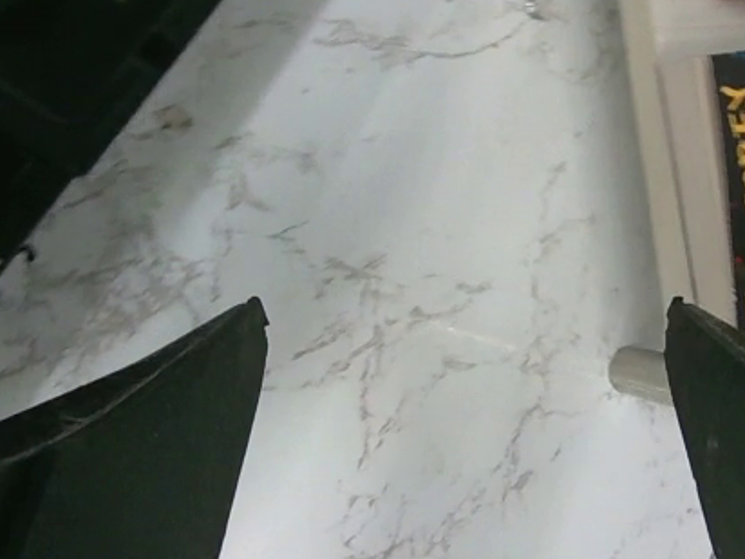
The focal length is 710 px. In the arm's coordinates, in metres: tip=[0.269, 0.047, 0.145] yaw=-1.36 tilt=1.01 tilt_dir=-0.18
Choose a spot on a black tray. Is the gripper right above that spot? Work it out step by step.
Black tray: at (15, 100)
Where the gripper would land: (276, 288)
Gap right in the picture ≈ -0.081 m
Gap up in the picture ≈ 0.047 m
Picture right, in the arm's axes = (cos(yaw), sin(yaw)) = (cos(-1.36), sin(-1.36)) = (0.209, -0.978)
Picture up, in the arm's axes = (-sin(yaw), cos(yaw)) = (0.978, 0.209)
Move = gap right × picture right + gap up × picture up = -0.081 × (0.209, -0.978) + 0.047 × (0.978, 0.209) = (0.029, 0.089) m
New position = tip + move = (0.269, 0.047) + (0.029, 0.089) = (0.298, 0.136) m
Length of the move = √(0.029² + 0.089²) = 0.094 m
Lined up (within 0.02 m)? 0.094 ≥ 0.02, so no
